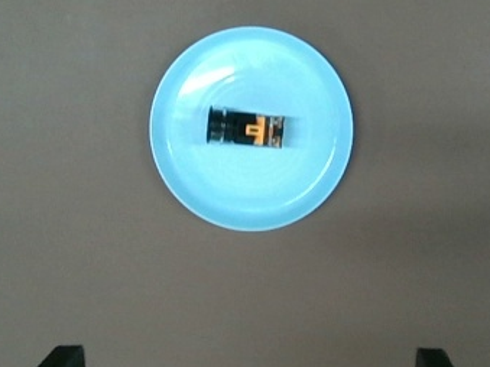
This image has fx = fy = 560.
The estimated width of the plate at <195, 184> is 18.6 centimeters.
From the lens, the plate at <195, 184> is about 53.1 centimeters away.
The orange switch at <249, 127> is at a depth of 49.0 centimeters.
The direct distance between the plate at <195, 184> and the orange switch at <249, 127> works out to 8.4 centimeters.
